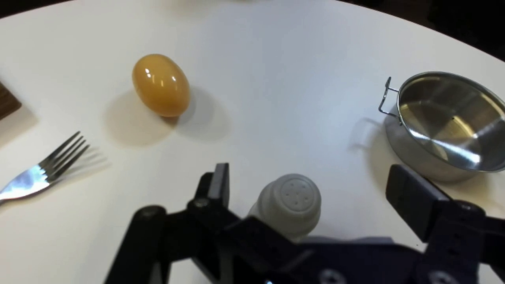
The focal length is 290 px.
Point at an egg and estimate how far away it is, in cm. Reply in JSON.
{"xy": [158, 77], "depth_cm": 23.4}
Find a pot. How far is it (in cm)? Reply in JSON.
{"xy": [444, 121], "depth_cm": 27.9}
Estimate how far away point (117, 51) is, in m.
0.301
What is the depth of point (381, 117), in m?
0.281
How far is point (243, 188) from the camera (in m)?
0.235
